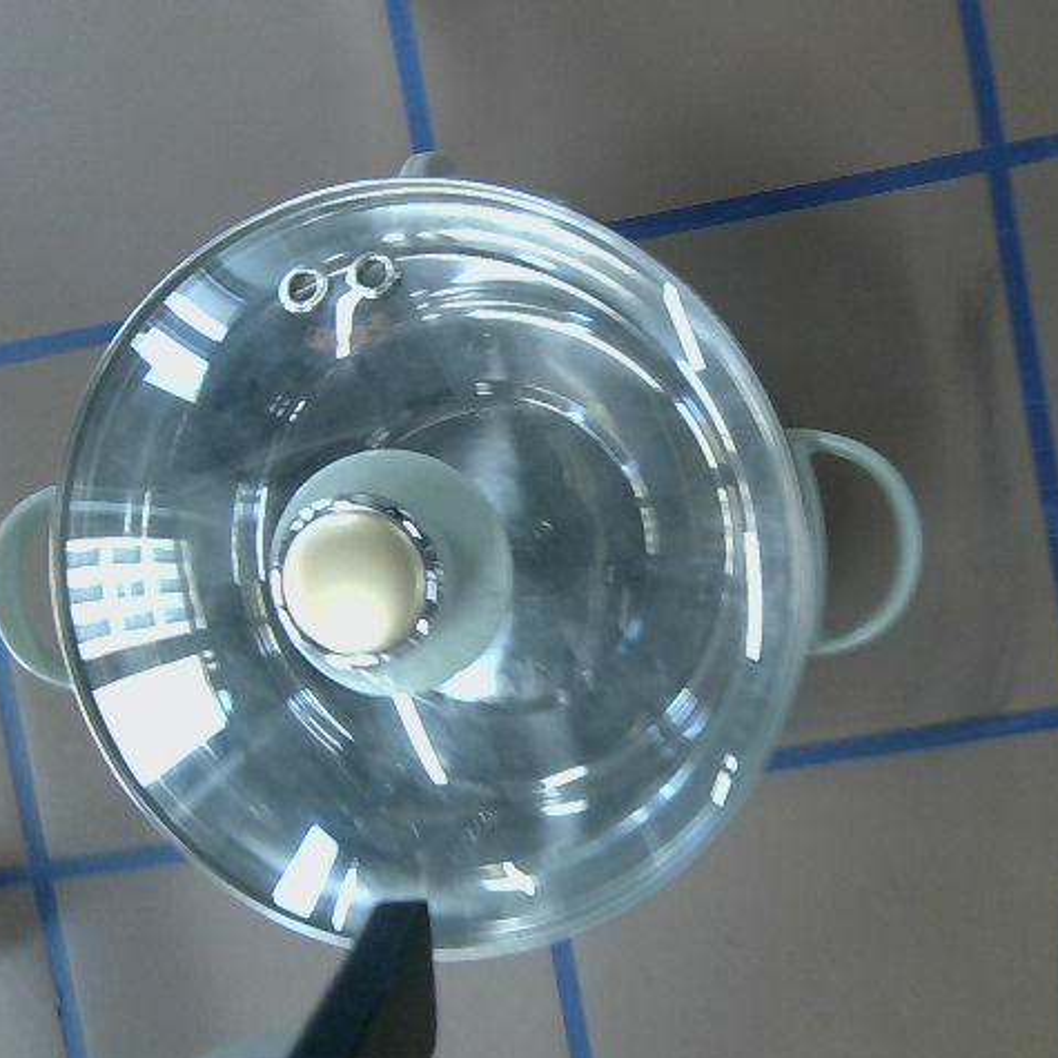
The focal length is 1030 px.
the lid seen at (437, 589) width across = 24.4 cm
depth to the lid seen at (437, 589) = 27.2 cm
